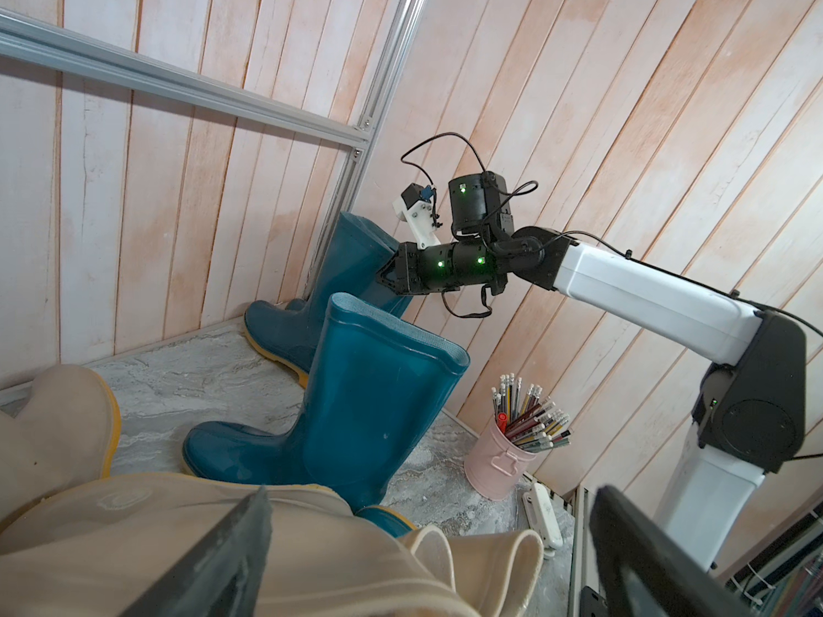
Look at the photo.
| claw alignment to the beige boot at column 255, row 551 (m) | 0.041 left and 0.000 down |
